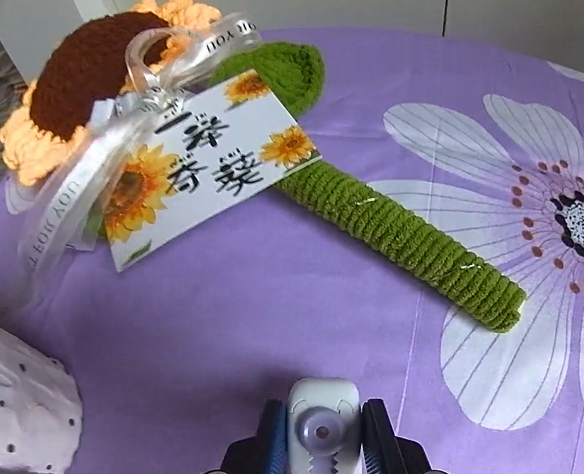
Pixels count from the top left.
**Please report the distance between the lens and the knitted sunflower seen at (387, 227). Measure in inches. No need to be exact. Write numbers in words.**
Six inches.

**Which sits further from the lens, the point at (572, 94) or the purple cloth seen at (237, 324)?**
The point at (572, 94).

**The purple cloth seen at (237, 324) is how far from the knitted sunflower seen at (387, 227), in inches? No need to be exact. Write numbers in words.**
Three inches.

